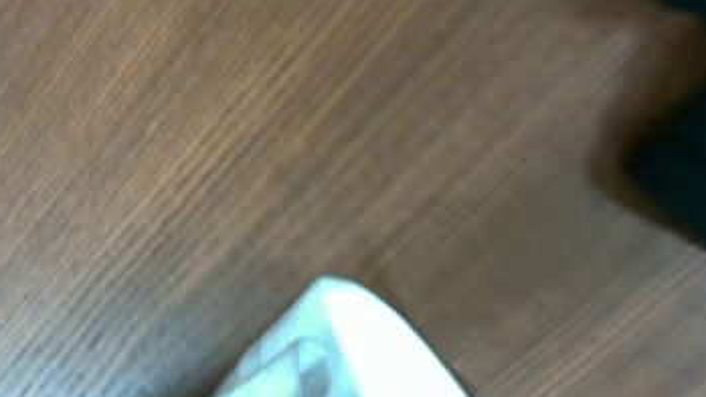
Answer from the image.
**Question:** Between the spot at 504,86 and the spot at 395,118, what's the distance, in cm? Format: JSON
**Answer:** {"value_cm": 2.9}

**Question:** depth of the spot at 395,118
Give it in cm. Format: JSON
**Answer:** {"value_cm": 17.8}

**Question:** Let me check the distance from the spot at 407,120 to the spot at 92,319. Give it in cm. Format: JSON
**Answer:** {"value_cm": 11.0}

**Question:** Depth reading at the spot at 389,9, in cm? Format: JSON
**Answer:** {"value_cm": 17.8}

